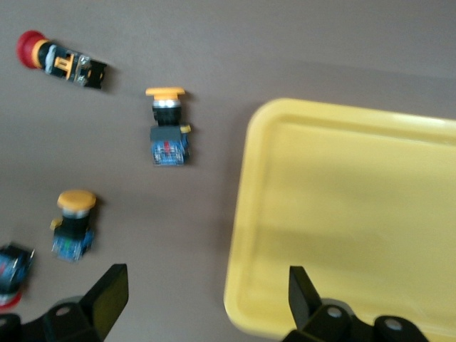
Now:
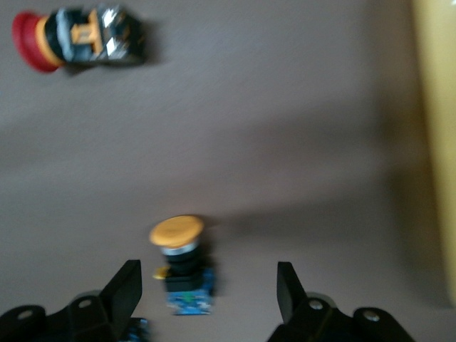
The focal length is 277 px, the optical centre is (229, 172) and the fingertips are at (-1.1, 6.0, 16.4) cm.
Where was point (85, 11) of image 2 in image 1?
[69, 52]
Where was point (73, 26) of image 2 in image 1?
[57, 57]
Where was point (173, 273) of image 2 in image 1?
[63, 224]
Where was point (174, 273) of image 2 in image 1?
[64, 224]
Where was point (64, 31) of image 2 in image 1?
[50, 57]
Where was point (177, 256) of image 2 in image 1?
[69, 215]
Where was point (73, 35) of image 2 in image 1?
[56, 61]
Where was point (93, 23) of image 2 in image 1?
[70, 60]
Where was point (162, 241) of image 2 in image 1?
[63, 203]
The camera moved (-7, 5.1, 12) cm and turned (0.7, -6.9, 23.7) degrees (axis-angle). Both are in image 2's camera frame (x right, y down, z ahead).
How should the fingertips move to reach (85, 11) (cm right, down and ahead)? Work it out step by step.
In image 1: (69, 52)
Lens distortion: small
With the camera's turn undone = (69, 52) rotated by (-0.7, 6.9, -23.7) degrees = (80, 126)
Parallax in y = 126 - 11 = 115 px
Pixels from centre = 126 - 172 = -46 px
Depth = (focal length * move down - pixels from centre * move ahead) / parallax = (277 * 5.1 - (-46) * 12) / 115 = (1412.7 - (-552)) / 115 = 1964.7 / 115 = 17.1 cm
Right of the camera ≈ -9.1 cm
Down from the camera ≈ -10.1 cm
Offset = (right, down, depth) - fingertips = (-9.1, -10.1, 17.1) - (-1.1, 6.0, 16.4) = (-8.0, -16.1, 0.7) cm
Between the fingers? no
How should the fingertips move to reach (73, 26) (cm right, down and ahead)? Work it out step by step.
In image 1: (57, 57)
Lens distortion: small
With the camera's turn undone = (57, 57) rotated by (-0.7, 6.9, -23.7) degrees = (72, 135)
Parallax in y = 135 - 26 = 109 px
Pixels from centre = 135 - 172 = -37 px
Depth = (focal length * move down - pixels from centre * move ahead) / parallax = (277 * 5.1 - (-37) * 12) / 109 = (1412.7 - (-444)) / 109 = 1856.7 / 109 = 17.0 cm
Right of the camera ≈ -9.7 cm
Down from the camera ≈ -9.1 cm
Offset = (right, down, depth) - fingertips = (-9.7, -9.1, 17.0) - (-1.1, 6.0, 16.4) = (-8.6, -15.1, 0.6) cm
Between the fingers? no
